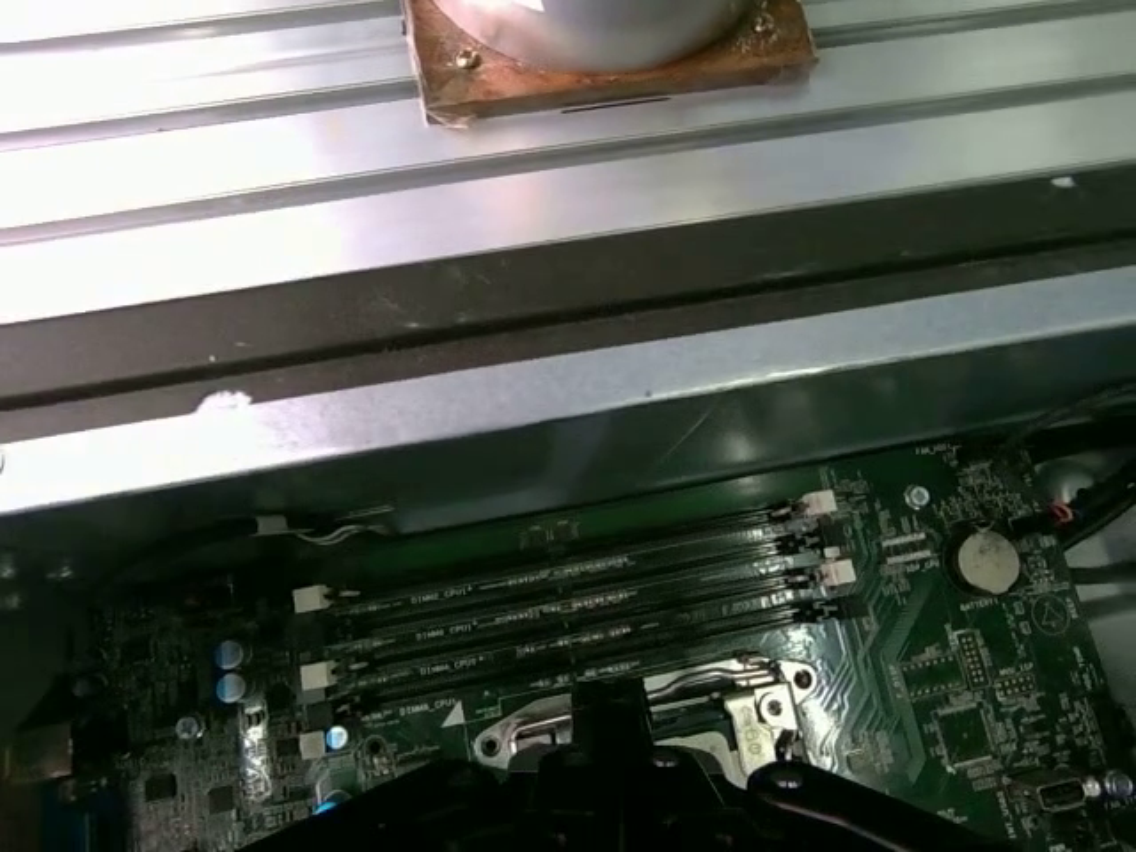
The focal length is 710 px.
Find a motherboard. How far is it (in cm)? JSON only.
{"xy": [854, 616], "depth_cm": 21.9}
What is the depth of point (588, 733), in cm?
12.1
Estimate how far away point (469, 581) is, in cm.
21.2
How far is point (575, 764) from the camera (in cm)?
11.1
